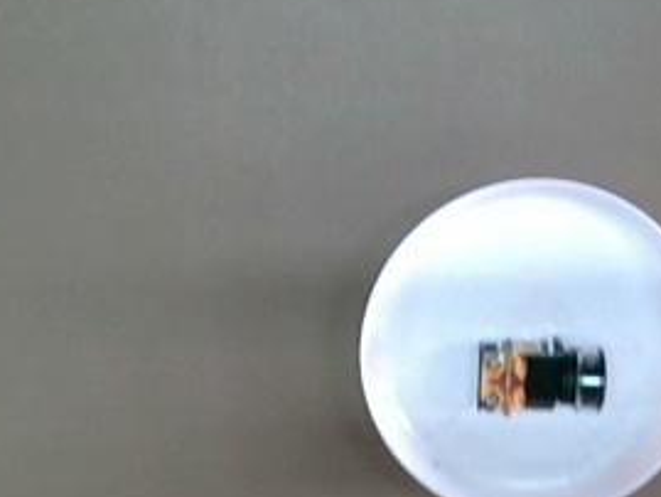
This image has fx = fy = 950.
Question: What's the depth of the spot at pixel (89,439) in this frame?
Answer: Approx. 54.1 cm.

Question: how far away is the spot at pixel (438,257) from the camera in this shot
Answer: Approx. 50.3 cm.

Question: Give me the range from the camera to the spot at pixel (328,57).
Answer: Approx. 50.4 cm.

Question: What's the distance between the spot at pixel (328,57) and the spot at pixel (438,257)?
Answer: Approx. 11.8 cm.

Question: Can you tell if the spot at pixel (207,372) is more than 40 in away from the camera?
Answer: No.

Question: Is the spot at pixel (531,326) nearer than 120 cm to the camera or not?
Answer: Yes.

